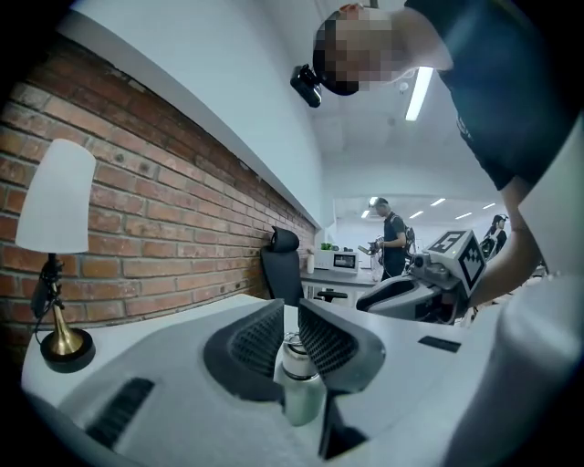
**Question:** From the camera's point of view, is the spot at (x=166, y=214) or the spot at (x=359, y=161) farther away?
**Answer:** the spot at (x=359, y=161)

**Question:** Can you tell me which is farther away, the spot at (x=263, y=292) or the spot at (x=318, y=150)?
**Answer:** the spot at (x=318, y=150)

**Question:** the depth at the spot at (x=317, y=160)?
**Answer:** 2.1 meters

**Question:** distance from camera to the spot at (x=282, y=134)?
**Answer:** 0.8 meters

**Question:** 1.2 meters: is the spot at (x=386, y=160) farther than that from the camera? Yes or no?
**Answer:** yes

